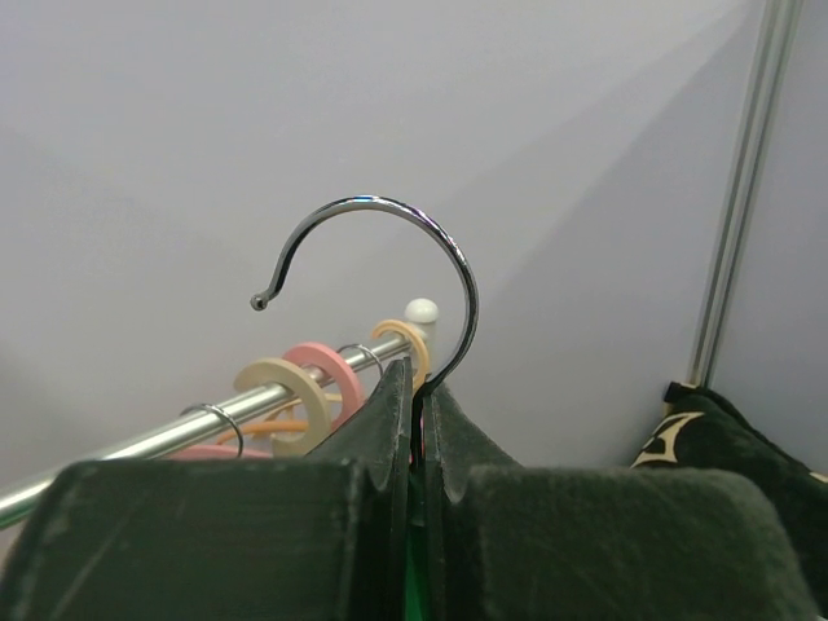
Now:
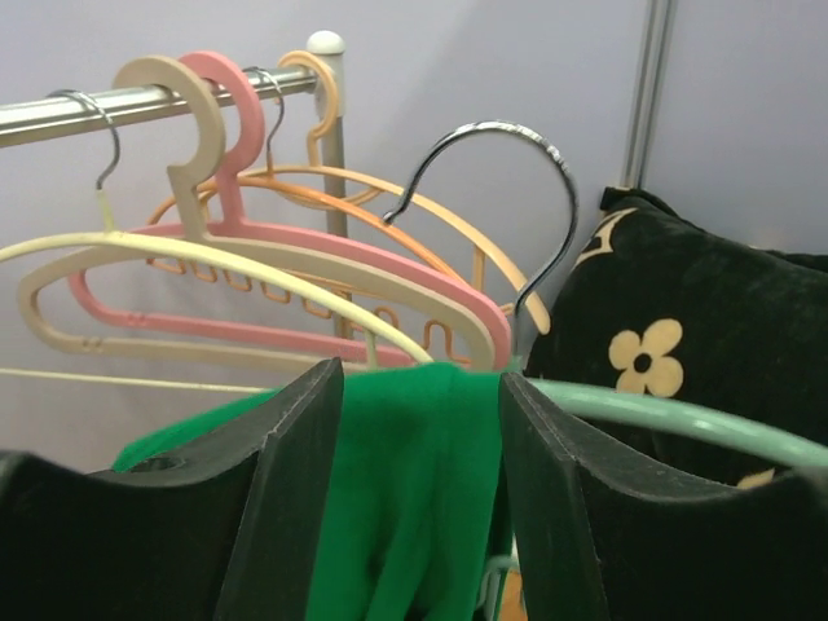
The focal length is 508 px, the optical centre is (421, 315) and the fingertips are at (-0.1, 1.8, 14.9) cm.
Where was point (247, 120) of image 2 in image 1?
[347, 397]
